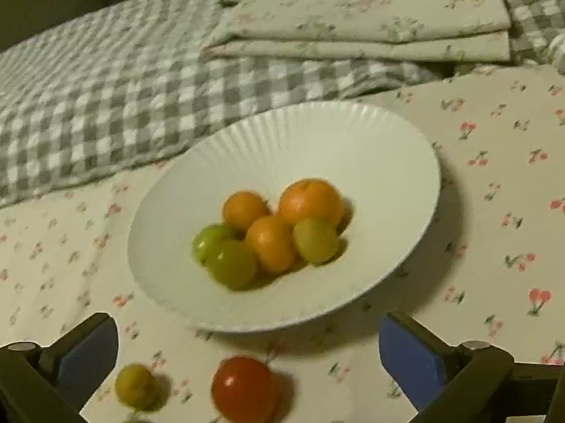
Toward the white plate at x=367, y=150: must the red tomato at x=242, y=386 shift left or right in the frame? Right
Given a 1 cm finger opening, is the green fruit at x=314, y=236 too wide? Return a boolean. True
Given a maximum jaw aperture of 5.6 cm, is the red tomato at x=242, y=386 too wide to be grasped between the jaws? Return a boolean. False
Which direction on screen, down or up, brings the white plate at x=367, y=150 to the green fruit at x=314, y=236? Down
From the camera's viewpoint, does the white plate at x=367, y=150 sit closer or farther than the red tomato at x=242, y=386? Farther
